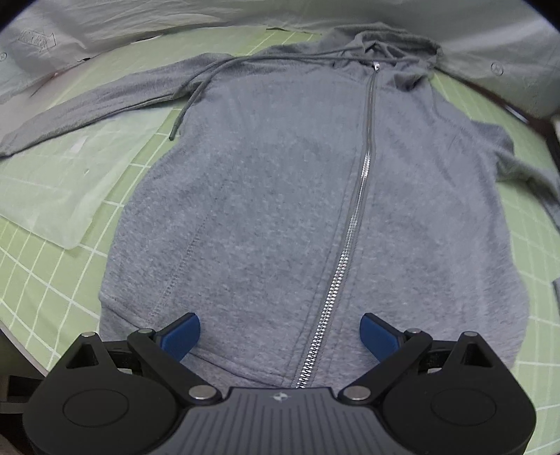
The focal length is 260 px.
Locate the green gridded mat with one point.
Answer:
[53, 266]

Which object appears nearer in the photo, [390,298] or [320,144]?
[390,298]

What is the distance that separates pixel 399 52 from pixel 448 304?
0.452m

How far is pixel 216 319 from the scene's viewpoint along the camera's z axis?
0.460 feet

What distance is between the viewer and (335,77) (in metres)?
0.294

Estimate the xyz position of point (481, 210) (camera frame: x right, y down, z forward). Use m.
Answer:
(0.191, -0.034, 0.192)

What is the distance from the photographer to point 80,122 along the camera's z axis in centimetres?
25.4

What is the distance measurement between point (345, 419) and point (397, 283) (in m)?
0.124

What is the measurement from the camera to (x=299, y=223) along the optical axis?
0.175 metres

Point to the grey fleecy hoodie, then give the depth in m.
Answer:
[280, 196], 0.185 m

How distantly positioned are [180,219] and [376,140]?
198 mm

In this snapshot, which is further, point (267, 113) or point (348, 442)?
point (267, 113)

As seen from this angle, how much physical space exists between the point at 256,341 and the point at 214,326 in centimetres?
2.5

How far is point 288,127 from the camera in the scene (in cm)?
23.2

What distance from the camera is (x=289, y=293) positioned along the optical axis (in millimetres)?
151

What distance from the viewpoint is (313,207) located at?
0.602 feet

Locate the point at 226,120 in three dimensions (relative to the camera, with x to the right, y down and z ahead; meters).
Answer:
(-0.054, -0.124, 0.232)

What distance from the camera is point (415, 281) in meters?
0.156

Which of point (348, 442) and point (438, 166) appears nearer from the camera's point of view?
point (348, 442)
